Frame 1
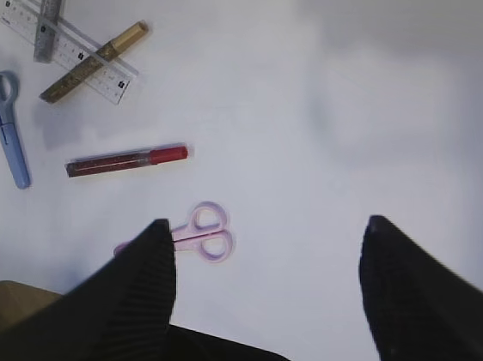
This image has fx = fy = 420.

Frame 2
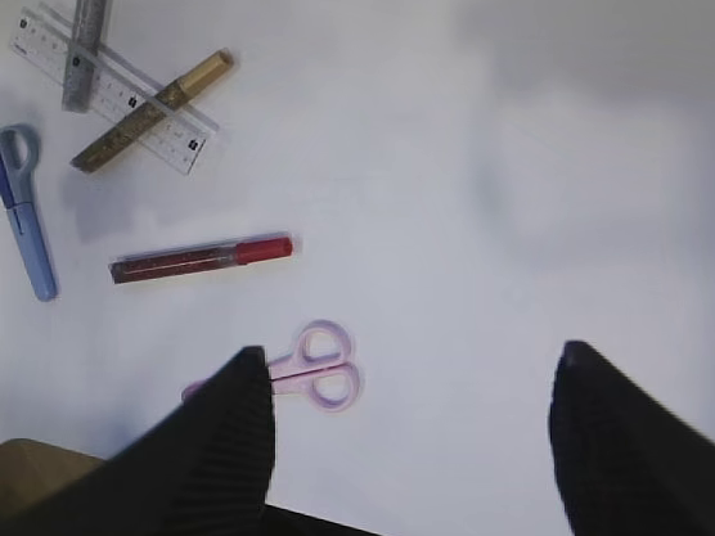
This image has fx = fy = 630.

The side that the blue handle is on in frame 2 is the left.
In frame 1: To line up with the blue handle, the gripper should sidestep left.
